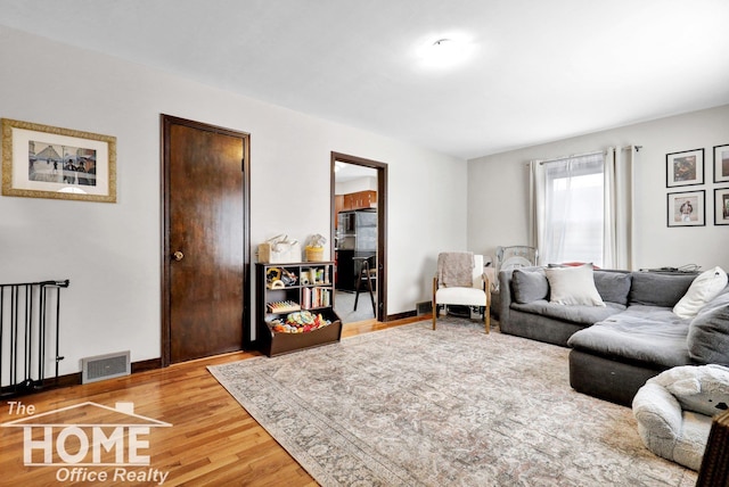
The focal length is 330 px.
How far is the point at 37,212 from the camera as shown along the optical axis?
2.38 metres

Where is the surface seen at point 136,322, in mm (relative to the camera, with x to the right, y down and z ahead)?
(-1896, 657, 2760)

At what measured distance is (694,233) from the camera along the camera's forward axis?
375 cm

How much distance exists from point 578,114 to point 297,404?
4225mm

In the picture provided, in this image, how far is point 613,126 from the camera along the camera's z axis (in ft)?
14.0

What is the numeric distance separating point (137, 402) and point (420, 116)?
3797mm

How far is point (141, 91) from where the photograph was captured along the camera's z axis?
2793 millimetres

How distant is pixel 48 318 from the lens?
242cm

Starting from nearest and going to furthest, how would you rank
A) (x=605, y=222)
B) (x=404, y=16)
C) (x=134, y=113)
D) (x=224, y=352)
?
(x=404, y=16) < (x=134, y=113) < (x=224, y=352) < (x=605, y=222)

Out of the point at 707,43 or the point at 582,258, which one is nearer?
the point at 707,43

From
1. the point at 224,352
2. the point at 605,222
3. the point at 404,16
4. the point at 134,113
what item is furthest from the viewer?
the point at 605,222

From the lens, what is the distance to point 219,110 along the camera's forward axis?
323 centimetres

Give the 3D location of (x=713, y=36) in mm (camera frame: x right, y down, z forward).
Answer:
(2491, -1475, 2371)

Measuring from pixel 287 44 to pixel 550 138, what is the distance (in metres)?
3.95

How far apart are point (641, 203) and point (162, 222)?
5.33 meters

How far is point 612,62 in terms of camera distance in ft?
8.91

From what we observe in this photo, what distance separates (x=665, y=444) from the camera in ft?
5.36

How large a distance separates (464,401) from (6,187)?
136 inches

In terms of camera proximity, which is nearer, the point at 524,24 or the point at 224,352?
the point at 524,24

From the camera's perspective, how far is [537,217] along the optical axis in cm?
494

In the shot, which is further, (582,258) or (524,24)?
(582,258)

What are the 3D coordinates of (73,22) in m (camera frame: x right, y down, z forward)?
(-1.95, -1.49, 2.23)

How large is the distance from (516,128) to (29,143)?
191 inches
